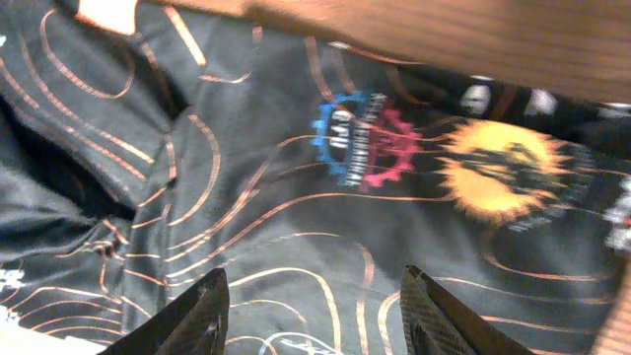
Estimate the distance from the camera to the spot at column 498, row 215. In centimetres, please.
11.0

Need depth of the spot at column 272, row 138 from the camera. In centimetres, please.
13.1

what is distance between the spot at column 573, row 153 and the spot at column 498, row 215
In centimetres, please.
2.9

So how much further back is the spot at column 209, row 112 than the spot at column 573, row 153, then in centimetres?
2.7

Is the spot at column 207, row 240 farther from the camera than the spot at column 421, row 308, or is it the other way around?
spot at column 207, row 240

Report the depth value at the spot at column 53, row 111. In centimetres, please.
14.4

